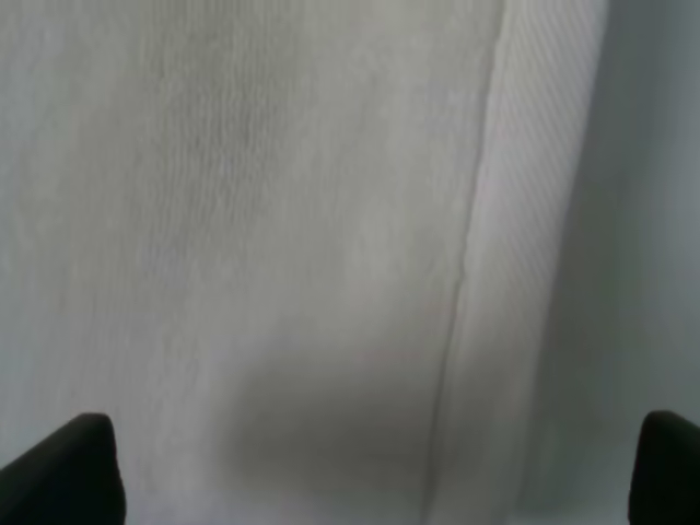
**From where this photo was taken, how far away is the towel seen at 275,219? Measure in centimetres. Answer in a sentence.**
The range from the camera to the towel seen at 275,219 is 14.9cm.

**What distance is the spot at pixel 513,257 from the camera at? Measure in centimetres. Answer in a sentence.**
The z-distance from the camera to the spot at pixel 513,257 is 15.0cm.

**please estimate depth for the spot at pixel 518,383
Measure in centimetres. Answer in a sentence.**
From the viewpoint of this photo, the spot at pixel 518,383 is 15.6cm away.

**How far into the scene is the spot at pixel 39,356, counting from the camera? Measure in centimetres. Answer in a sentence.**
In this image, the depth of the spot at pixel 39,356 is roughly 16.1cm.

**how far away is the spot at pixel 642,378 from the camera in this shot
Measure in centimetres. Answer in a sentence.**
From the viewpoint of this photo, the spot at pixel 642,378 is 15.6cm away.

**I'd like the distance from the camera to the spot at pixel 88,105. Measure in centimetres. Answer in a sentence.**
Measured from the camera, the spot at pixel 88,105 is 14.5cm away.

**What's the depth of the spot at pixel 47,225 in this frame? Measure in centimetres. Answer in a sentence.**
The z-distance from the camera to the spot at pixel 47,225 is 15.2cm.

